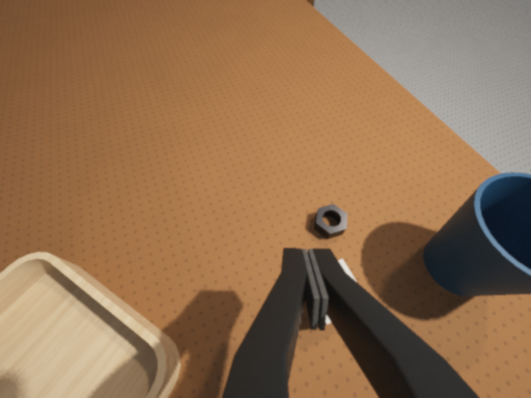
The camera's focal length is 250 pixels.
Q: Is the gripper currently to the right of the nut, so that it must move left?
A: No.
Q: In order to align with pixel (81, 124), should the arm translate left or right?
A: left
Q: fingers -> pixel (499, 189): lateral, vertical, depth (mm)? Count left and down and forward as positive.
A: (-135, -26, +51)
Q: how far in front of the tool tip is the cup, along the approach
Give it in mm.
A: 22
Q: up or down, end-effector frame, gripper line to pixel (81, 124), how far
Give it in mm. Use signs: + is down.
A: -65
